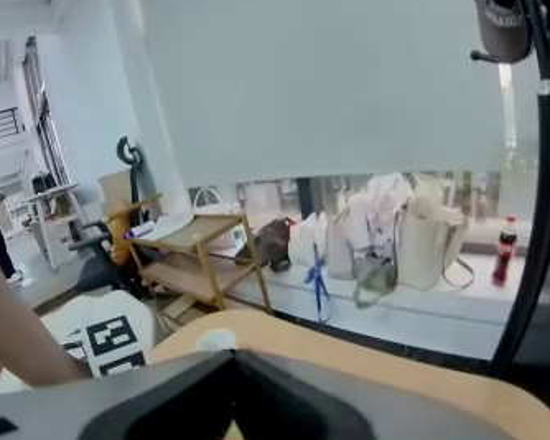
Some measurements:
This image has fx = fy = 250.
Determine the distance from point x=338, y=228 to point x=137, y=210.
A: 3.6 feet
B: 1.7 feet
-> A
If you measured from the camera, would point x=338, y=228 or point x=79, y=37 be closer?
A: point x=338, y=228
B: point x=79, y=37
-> A
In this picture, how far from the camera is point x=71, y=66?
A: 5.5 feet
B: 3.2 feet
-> A
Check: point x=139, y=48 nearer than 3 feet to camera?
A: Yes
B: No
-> B
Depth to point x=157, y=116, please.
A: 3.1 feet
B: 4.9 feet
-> B
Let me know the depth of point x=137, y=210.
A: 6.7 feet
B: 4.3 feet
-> B
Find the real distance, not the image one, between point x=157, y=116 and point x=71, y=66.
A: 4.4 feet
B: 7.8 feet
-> A
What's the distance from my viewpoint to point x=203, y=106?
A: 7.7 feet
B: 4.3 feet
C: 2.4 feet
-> B
